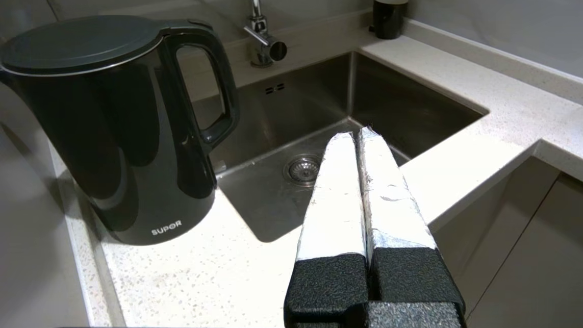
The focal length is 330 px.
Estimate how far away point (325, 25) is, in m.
0.827
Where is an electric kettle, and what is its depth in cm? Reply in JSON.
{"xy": [116, 125], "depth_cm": 29.7}
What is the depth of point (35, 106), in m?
0.277
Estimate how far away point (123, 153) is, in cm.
31.8
